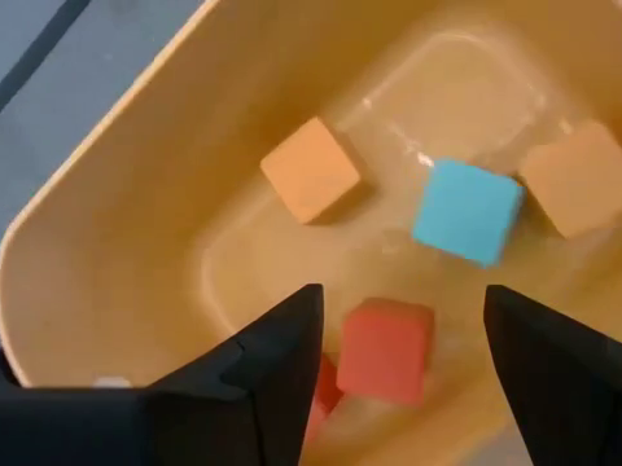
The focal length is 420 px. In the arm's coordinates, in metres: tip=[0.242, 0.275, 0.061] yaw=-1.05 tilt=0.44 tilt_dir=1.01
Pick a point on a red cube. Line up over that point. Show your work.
Red cube: at (385, 350)
Where the gripper would land: (424, 289)
Offset right in the picture ≈ -0.012 m
Offset up in the picture ≈ -0.019 m
Picture right, in the arm's axes = (cos(yaw), sin(yaw)) = (cos(-1.05), sin(-1.05)) = (0.498, -0.867)
Picture up, in the arm's axes = (-sin(yaw), cos(yaw)) = (0.867, 0.498)
Move = offset right × picture right + offset up × picture up = -0.012 × (0.498, -0.867) + (-0.019) × (0.867, 0.498) = (-0.022, 0.001) m
Goal = tip + move = (0.242, 0.275) + (-0.022, 0.001) = (0.220, 0.276) m
Length of the move = √((-0.022)² + 0.001²) = 0.022 m
Lined up to begin with (within 0.02 m)? 0.022 ≥ 0.02, so no
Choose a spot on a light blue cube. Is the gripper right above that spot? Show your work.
Light blue cube: at (465, 211)
Where the gripper would land: (424, 289)
Offset right in the picture ≈ 0.016 m
Offset up in the picture ≈ 0.029 m
Picture right, in the arm's axes = (cos(yaw), sin(yaw)) = (cos(-1.05), sin(-1.05)) = (0.498, -0.867)
Picture up, in the arm's axes = (-sin(yaw), cos(yaw)) = (0.867, 0.498)
Move = offset right × picture right + offset up × picture up = 0.016 × (0.498, -0.867) + 0.029 × (0.867, 0.498) = (0.033, 0.001) m
Goal = tip + move = (0.242, 0.275) + (0.033, 0.001) = (0.275, 0.276) m
Length of the move = √(0.033² + 0.001²) = 0.033 m
Lined up (within 0.02 m)? 0.033 ≥ 0.02, so no
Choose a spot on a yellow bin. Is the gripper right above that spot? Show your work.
Yellow bin: at (101, 246)
Where the gripper would land: (424, 289)
Offset right in the picture ≈ -0.115 m
Offset up in the picture ≈ 0.017 m
Picture right, in the arm's axes = (cos(yaw), sin(yaw)) = (cos(-1.05), sin(-1.05)) = (0.498, -0.867)
Picture up, in the arm's axes = (-sin(yaw), cos(yaw)) = (0.867, 0.498)
Move = offset right × picture right + offset up × picture up = -0.115 × (0.498, -0.867) + 0.017 × (0.867, 0.498) = (-0.043, 0.108) m
Goal = tip + move = (0.242, 0.275) + (-0.043, 0.108) = (0.199, 0.383) m
Length of the move = √((-0.043)² + 0.108²) = 0.116 m
Lined up (within 0.02 m)? 0.116 ≥ 0.02, so no
